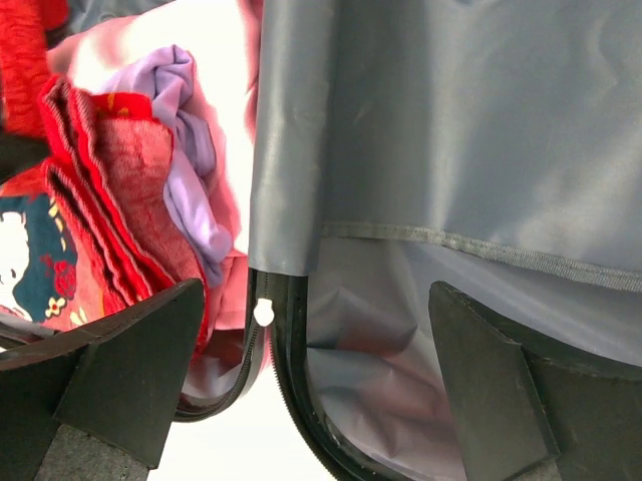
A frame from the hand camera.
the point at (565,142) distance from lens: 21.0 cm
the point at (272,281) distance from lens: 23.2 cm
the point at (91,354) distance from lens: 8.1 cm
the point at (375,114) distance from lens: 25.9 cm
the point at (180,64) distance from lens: 28.0 cm
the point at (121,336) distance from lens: 9.2 cm
